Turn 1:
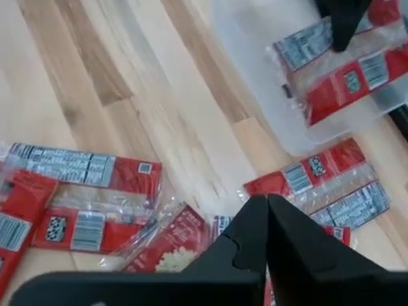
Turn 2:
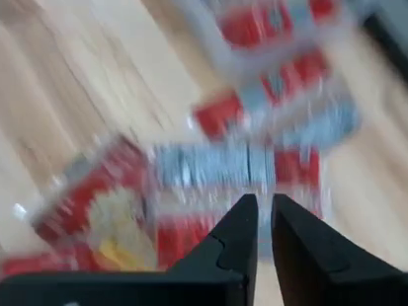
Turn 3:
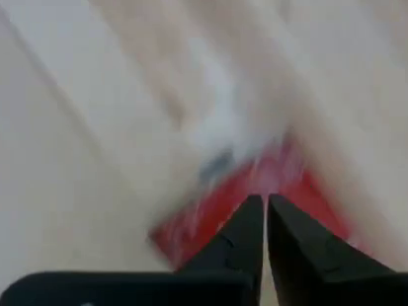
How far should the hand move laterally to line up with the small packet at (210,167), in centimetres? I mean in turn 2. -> Left 3.2cm.
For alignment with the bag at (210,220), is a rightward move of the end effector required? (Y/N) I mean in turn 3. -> N.
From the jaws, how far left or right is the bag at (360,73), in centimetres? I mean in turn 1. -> Right 13.0cm.
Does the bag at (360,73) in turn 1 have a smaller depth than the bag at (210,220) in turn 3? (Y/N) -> N.
